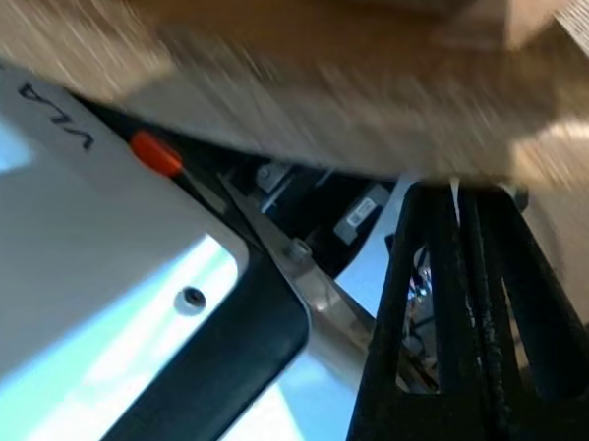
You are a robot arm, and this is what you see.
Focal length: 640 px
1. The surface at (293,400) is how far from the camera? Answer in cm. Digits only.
23.4
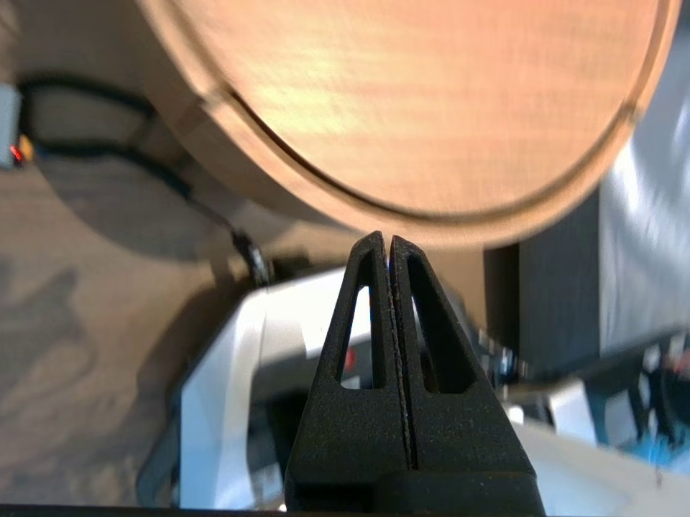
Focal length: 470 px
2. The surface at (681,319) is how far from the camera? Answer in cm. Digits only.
69.6
